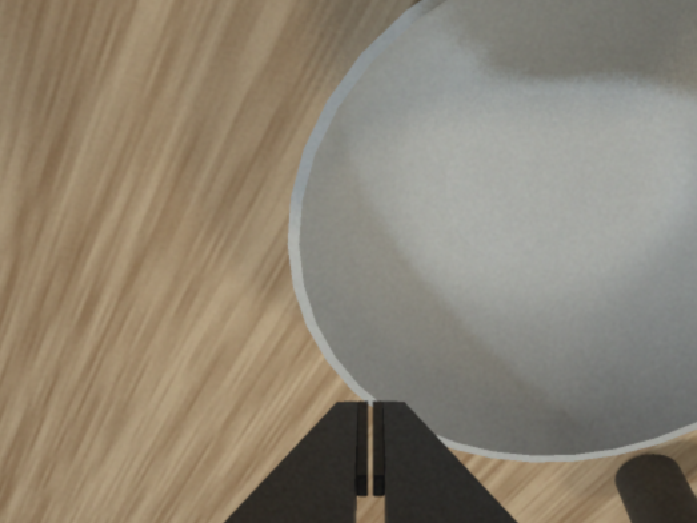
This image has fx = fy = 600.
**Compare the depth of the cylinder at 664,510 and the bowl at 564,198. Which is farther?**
the cylinder

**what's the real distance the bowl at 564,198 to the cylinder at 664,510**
0.139 metres

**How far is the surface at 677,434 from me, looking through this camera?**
0.187 metres

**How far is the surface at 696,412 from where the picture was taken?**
0.186 metres

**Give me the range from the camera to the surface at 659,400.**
0.195 metres

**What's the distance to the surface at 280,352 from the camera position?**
0.245 metres

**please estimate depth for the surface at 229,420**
0.265 metres

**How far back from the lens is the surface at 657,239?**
0.201 metres

